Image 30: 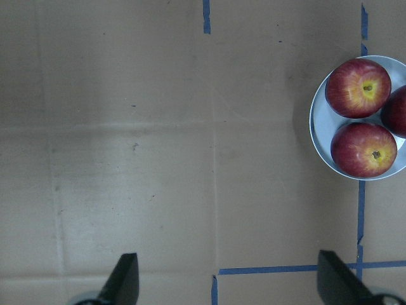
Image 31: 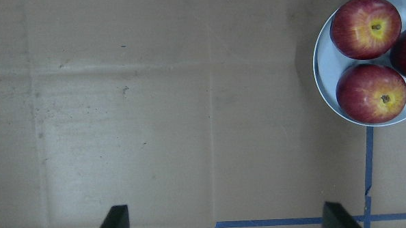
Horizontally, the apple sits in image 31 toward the right.
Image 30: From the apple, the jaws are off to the left as seen in the photo.
